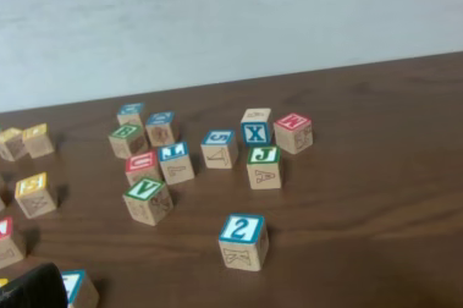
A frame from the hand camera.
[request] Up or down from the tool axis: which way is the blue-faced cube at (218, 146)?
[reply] down
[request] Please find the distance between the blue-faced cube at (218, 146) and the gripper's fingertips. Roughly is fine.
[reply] 320 millimeters
